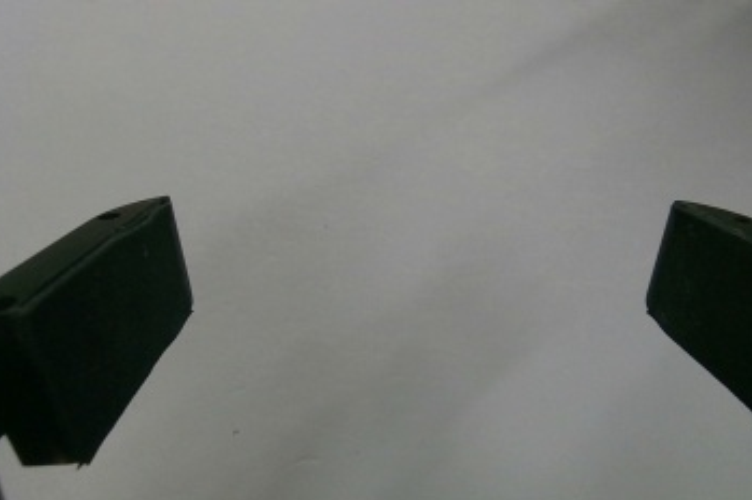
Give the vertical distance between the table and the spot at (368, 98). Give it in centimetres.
It's 0.0 cm up.
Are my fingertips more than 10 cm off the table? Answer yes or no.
No
